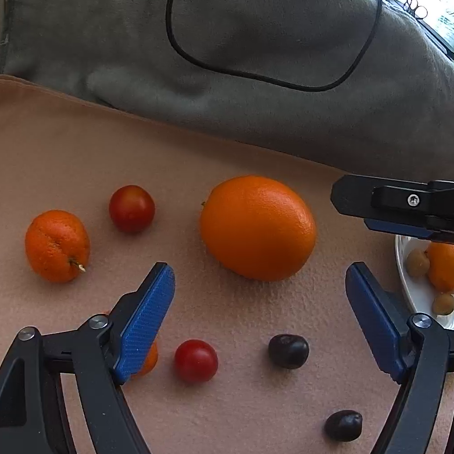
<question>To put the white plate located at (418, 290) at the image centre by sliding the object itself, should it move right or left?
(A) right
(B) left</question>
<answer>B</answer>
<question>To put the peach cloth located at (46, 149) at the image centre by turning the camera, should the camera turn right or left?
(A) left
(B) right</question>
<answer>A</answer>
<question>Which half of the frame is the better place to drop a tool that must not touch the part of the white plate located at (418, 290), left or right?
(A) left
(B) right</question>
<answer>A</answer>
